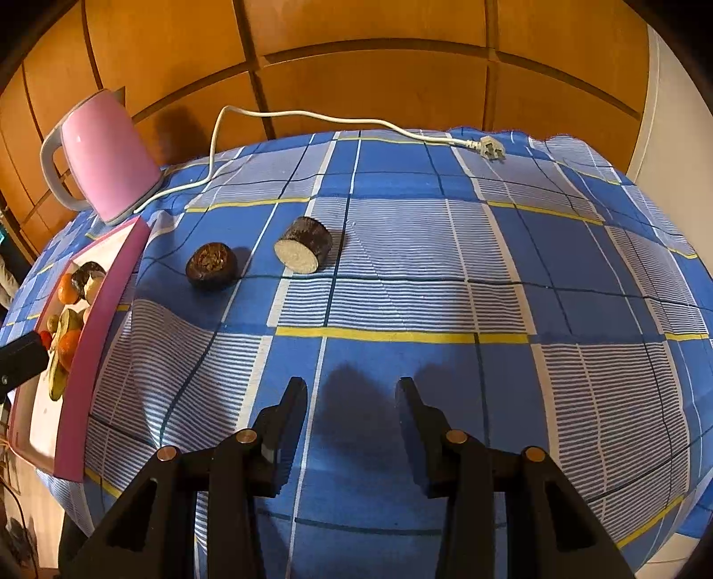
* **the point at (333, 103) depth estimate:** 0.36 m.
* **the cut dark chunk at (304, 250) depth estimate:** 0.18 m.
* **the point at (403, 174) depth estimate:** 0.27 m.
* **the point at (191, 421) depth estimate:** 0.12 m.
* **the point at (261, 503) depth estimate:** 0.11 m.
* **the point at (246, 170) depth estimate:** 0.33 m.
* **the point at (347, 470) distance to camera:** 0.12 m.
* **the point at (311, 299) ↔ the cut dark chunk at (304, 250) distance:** 0.03 m.
